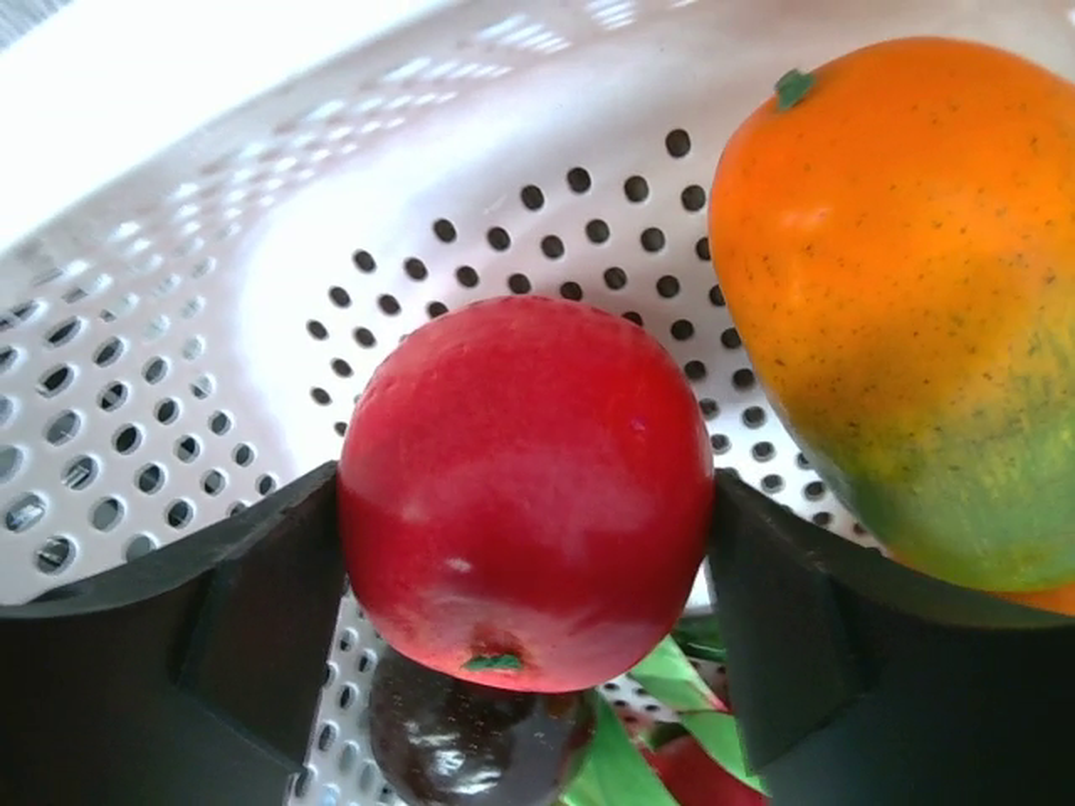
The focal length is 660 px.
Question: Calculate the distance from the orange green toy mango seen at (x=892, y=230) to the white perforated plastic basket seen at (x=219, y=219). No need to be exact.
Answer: The estimated distance from the white perforated plastic basket seen at (x=219, y=219) to the orange green toy mango seen at (x=892, y=230) is 114mm.

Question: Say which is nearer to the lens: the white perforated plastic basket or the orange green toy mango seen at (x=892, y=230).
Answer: The nearer to the camera, of the white perforated plastic basket and the orange green toy mango seen at (x=892, y=230), is the orange green toy mango.

